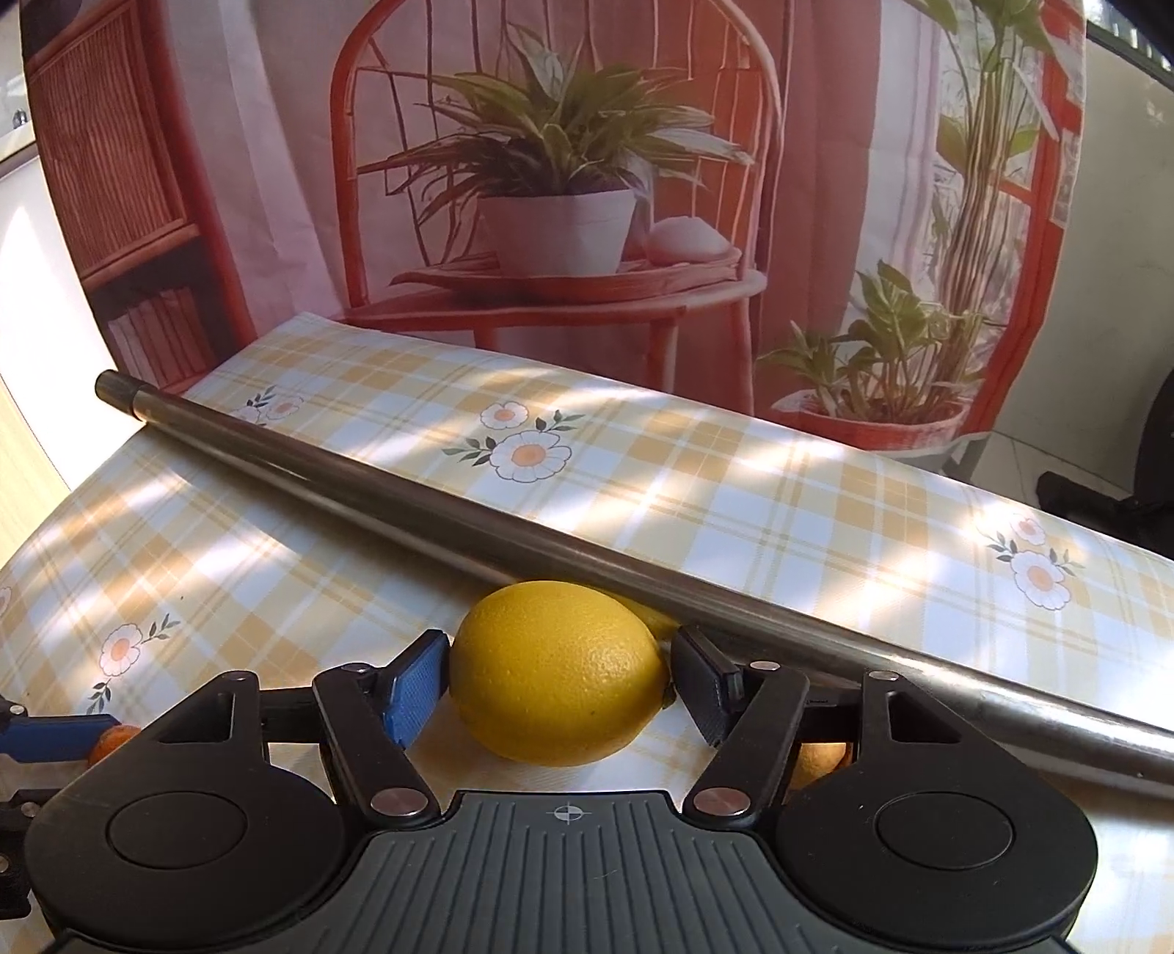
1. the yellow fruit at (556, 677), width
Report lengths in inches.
It's about 2.1 inches across.
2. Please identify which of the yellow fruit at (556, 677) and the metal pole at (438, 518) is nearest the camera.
The yellow fruit, I think.
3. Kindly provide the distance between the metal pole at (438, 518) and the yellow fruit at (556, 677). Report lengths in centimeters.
About 10.3 centimeters apart.
